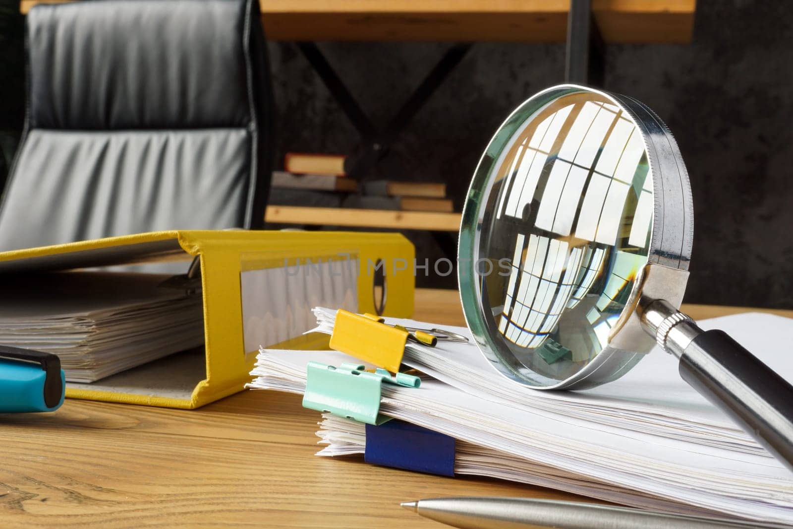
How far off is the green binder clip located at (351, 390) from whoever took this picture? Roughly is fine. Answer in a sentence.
Looking through the camera, the green binder clip located at (351, 390) is about 34 cm away.

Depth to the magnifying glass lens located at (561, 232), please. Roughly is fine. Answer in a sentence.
By my estimate, the magnifying glass lens located at (561, 232) is 34 cm from the camera.

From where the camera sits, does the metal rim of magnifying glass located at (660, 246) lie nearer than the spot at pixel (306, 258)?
Yes

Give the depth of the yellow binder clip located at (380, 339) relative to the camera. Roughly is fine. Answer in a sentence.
By my estimate, the yellow binder clip located at (380, 339) is 36 cm from the camera.

